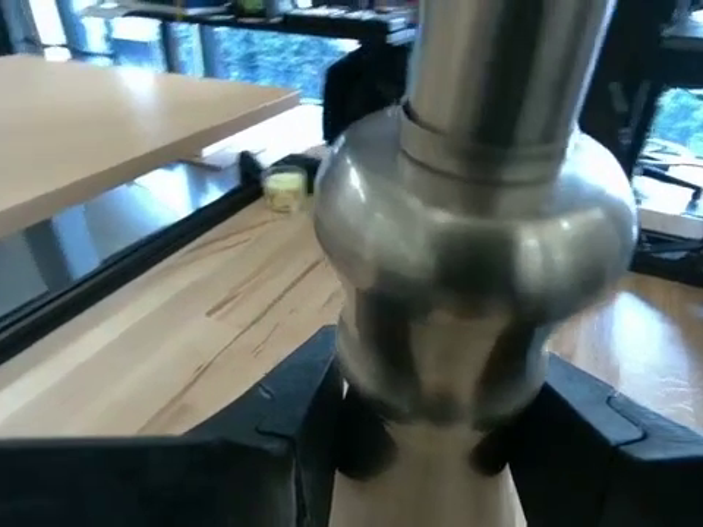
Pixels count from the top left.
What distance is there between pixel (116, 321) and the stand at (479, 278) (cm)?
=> 44.8 cm
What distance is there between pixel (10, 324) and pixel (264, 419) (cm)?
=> 43.9 cm
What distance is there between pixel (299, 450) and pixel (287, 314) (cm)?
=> 39.2 cm
